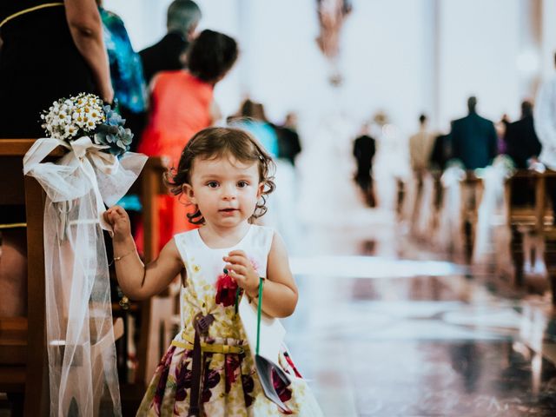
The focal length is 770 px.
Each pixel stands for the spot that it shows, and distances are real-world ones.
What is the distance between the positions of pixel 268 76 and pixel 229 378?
1543 centimetres

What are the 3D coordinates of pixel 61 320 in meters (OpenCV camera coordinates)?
(-0.54, 0.28, 1.91)

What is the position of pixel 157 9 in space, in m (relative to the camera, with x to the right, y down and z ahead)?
(-2.55, -4.23, 16.25)

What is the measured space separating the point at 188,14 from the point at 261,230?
2.49 meters

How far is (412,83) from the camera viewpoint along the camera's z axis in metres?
16.8

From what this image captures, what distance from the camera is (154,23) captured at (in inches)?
637

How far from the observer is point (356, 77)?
16.9 metres

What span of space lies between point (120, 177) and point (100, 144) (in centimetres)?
12

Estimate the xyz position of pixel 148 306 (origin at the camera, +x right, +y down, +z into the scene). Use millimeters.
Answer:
(-506, 381, 2988)

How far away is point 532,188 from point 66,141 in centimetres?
526

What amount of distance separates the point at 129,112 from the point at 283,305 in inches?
85.2

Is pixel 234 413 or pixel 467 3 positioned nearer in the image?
pixel 234 413

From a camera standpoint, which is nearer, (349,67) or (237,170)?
(237,170)

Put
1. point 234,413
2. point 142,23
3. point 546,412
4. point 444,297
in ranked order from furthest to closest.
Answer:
point 142,23 > point 444,297 > point 546,412 > point 234,413

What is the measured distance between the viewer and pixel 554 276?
500 centimetres

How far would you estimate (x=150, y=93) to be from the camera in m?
4.00

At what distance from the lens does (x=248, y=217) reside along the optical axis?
2.00 metres

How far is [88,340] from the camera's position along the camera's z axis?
1.88 meters

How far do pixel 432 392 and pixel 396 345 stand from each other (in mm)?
811

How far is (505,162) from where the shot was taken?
28.9 feet

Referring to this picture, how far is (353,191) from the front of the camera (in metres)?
15.2

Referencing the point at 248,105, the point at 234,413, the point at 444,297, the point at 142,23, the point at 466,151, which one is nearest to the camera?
the point at 234,413

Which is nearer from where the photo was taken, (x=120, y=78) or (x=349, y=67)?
(x=120, y=78)
